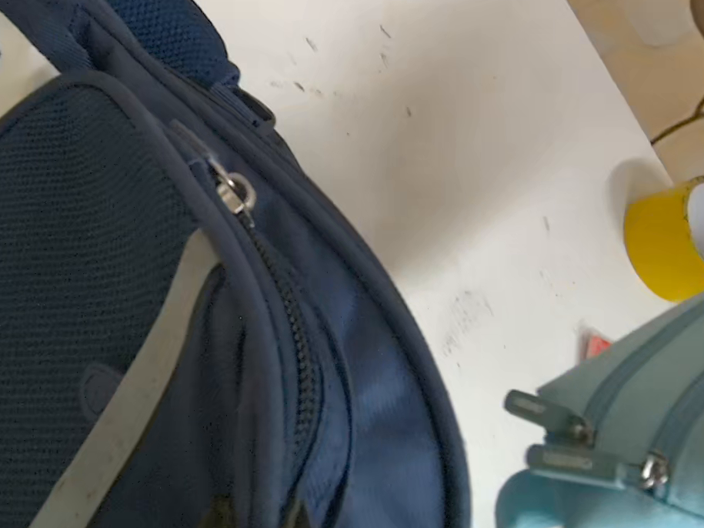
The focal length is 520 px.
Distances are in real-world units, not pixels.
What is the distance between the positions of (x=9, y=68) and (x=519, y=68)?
1.372ft

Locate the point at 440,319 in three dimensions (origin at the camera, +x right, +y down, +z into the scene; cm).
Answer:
(5.7, 3.5, 37.9)

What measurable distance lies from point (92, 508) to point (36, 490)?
0.058 ft

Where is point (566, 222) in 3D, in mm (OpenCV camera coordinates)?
(168, -34, 460)

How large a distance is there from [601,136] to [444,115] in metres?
0.168

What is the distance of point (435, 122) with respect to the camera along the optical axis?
1.374 ft

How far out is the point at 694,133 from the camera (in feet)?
1.888

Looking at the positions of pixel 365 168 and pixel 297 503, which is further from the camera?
pixel 365 168

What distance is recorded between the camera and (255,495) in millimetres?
87

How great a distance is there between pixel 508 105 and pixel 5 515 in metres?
0.444

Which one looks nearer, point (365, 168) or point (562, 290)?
point (365, 168)

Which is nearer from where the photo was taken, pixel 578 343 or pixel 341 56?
pixel 341 56

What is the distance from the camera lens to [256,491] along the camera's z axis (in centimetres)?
8.8

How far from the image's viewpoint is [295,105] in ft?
1.186

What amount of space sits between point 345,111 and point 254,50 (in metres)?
0.079

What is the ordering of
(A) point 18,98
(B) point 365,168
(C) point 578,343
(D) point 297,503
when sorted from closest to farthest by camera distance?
1. (D) point 297,503
2. (A) point 18,98
3. (B) point 365,168
4. (C) point 578,343

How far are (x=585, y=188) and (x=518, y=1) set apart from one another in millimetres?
174

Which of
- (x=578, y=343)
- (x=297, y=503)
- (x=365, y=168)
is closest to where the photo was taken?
(x=297, y=503)

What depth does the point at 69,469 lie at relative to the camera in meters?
0.134

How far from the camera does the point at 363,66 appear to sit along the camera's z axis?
1.309 ft

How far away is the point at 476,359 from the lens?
0.386 m

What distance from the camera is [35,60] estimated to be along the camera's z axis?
0.593ft

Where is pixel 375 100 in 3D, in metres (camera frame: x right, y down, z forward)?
(0.015, -0.117, 0.397)
